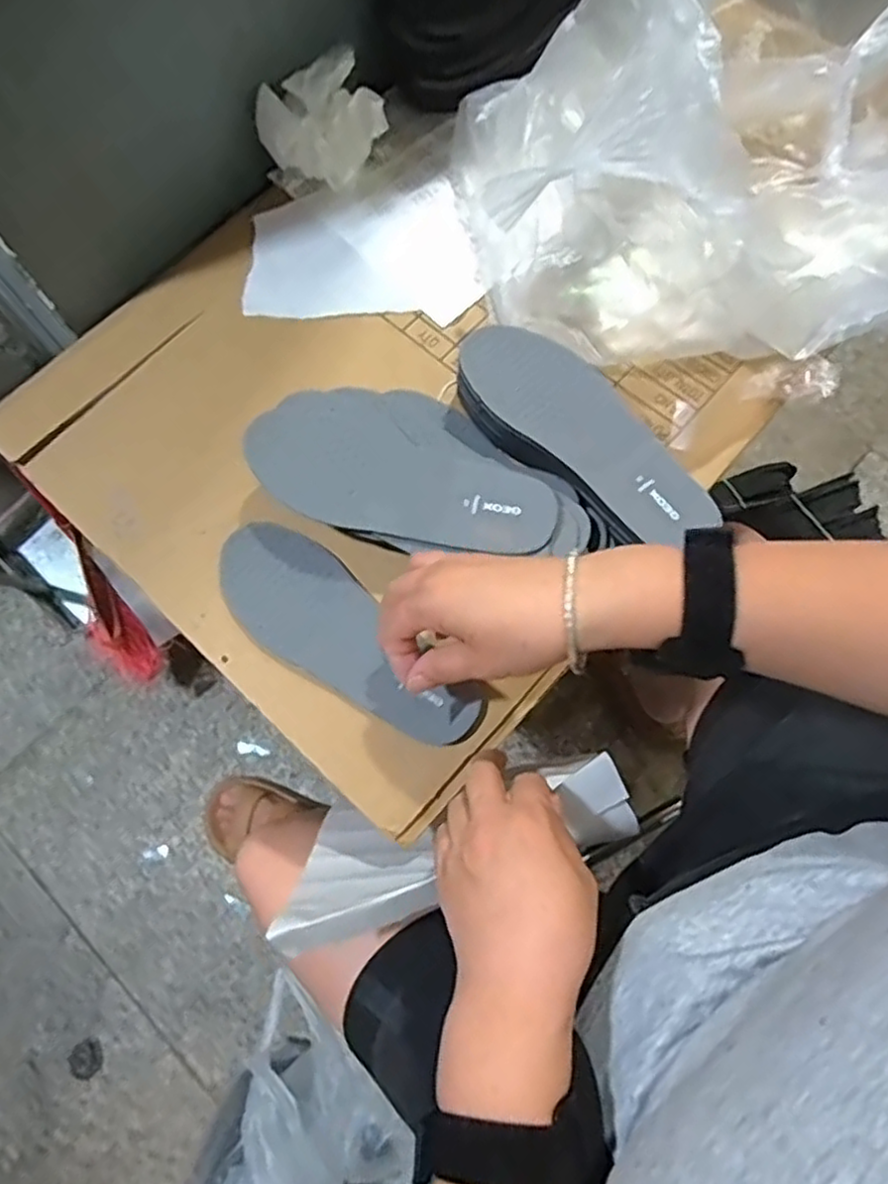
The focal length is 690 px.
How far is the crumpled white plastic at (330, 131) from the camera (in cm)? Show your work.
Edges: (268, 154), (382, 97)
Actual size ≈ 10.0 cm
Size in pixels = √((382 − 268)² + (154 − 97)²) = 127 px
Distance = focal length × actual size / size in pixels = 690 × 10.0 / 127 = 54.3 cm
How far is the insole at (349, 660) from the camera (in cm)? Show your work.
Edges: (230, 536), (456, 743)
Actual size ≈ 19.9 cm
Size in pixels = √((456 − 230)² + (743 − 536)²) = 306 px
Distance = focal length × actual size / size in pixels = 690 × 19.9 / 306 = 44.9 cm
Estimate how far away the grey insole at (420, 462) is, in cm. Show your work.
Edges: (247, 428), (560, 510)
Actual size ≈ 20.6 cm
Size in pixels = √((560 − 247)² + (510 − 428)²) = 324 px
Distance = focal length × actual size / size in pixels = 690 × 20.6 / 324 = 43.9 cm
